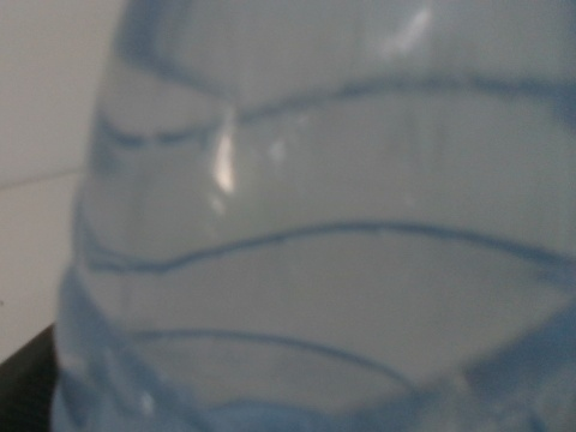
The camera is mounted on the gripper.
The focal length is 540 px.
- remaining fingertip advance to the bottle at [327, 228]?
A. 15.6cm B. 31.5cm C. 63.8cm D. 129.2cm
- A
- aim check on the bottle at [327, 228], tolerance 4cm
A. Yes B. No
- B
